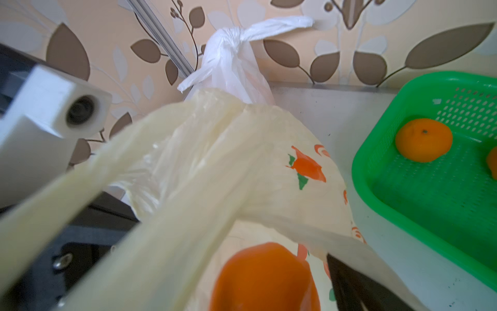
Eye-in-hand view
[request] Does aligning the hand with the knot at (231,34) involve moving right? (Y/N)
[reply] N
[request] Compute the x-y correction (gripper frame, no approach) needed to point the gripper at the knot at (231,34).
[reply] left 0.045 m; up 0.129 m
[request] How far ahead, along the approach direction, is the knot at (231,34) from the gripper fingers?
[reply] roughly 0.347 m
